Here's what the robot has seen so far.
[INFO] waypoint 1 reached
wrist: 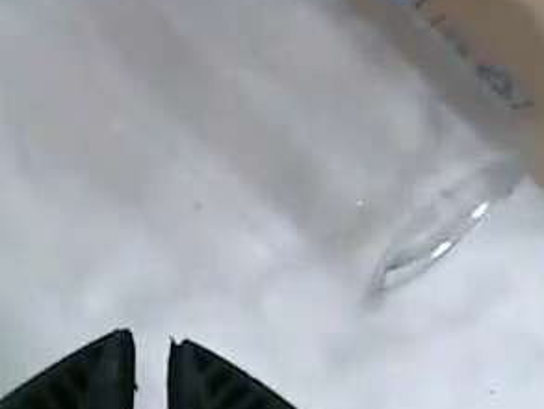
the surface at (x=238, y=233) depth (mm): 167
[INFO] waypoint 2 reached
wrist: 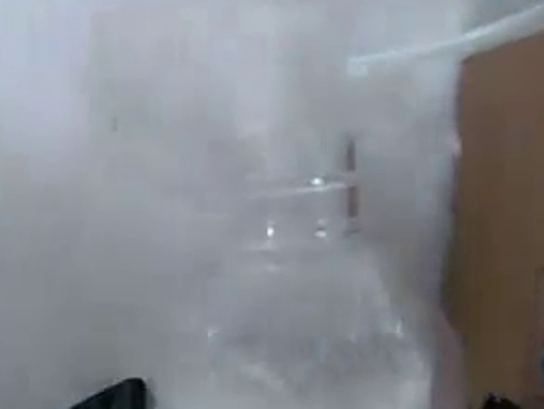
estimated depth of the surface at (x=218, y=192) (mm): 149
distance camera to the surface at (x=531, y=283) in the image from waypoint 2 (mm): 141
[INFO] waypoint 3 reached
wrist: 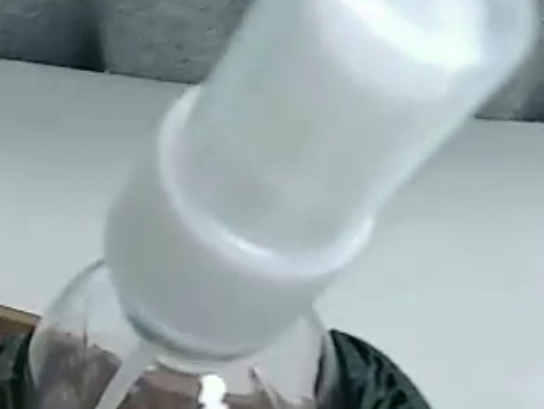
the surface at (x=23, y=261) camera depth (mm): 364
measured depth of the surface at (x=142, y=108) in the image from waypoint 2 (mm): 144
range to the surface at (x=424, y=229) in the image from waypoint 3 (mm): 378
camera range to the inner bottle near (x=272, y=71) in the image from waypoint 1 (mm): 168
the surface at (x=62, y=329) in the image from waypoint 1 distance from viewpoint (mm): 164
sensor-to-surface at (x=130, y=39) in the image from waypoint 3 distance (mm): 429
